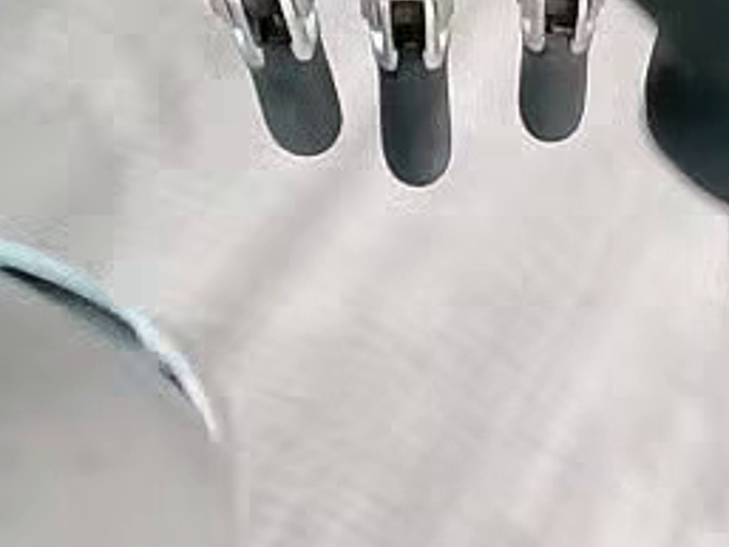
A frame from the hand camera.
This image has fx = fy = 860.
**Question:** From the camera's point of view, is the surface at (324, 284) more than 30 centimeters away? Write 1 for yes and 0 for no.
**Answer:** 1

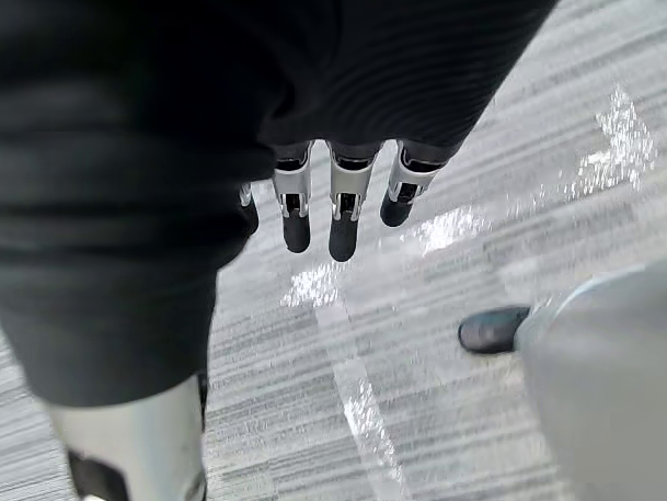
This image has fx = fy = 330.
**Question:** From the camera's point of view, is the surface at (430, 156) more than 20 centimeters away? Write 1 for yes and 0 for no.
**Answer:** 0

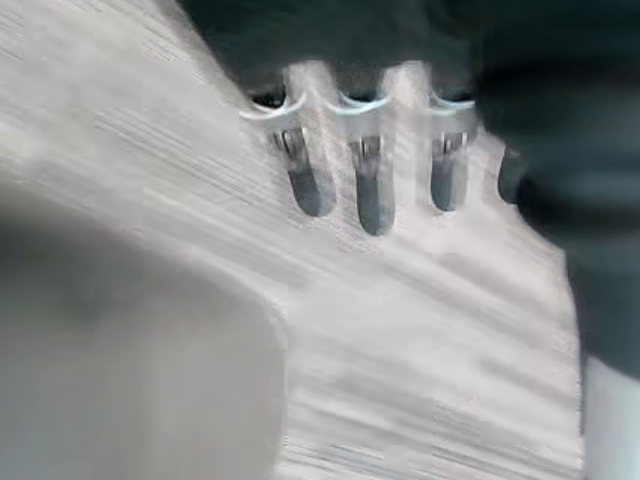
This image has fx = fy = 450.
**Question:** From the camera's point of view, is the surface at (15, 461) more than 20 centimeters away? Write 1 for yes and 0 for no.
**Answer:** 1

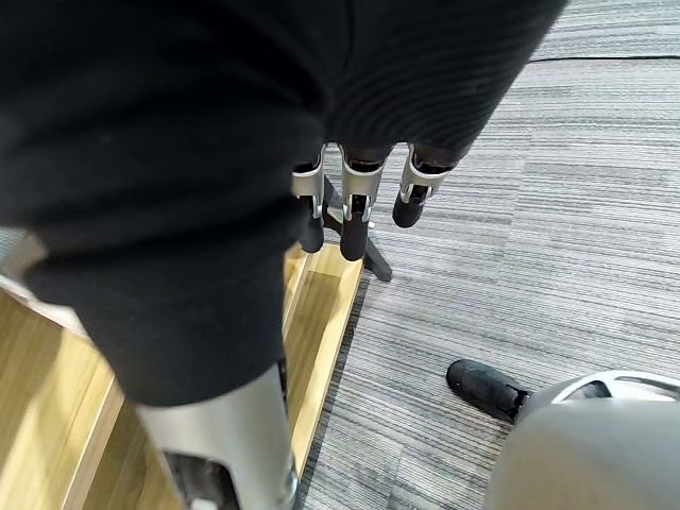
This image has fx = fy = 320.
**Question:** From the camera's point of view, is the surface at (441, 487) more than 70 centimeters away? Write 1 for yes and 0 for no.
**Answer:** 0

